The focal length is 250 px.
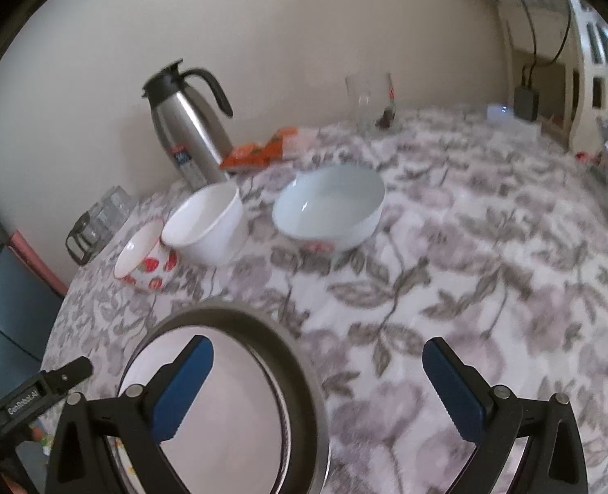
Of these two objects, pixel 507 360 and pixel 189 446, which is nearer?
pixel 507 360

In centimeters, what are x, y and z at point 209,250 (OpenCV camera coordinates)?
(-11.0, 0.3, 27.8)

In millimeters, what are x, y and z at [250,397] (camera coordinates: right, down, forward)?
(-42, 113, 162)

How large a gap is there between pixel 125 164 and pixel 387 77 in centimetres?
72.8

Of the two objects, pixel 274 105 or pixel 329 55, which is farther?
pixel 274 105

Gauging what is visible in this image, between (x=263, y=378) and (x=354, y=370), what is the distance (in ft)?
0.230

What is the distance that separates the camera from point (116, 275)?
29.2 centimetres

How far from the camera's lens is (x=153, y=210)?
55.9 cm

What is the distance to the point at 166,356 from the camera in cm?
19.6

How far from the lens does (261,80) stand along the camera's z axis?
0.476 metres

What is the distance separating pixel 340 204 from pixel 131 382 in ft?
0.962

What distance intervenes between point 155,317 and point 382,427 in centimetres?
30.0

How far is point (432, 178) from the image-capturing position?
288 mm

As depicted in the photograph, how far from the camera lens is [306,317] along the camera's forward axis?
0.722 ft

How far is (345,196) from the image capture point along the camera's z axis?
0.900ft

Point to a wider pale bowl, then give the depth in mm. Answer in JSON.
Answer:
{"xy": [329, 206], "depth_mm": 276}

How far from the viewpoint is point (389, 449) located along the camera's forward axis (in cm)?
12.3

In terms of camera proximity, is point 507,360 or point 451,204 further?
point 451,204
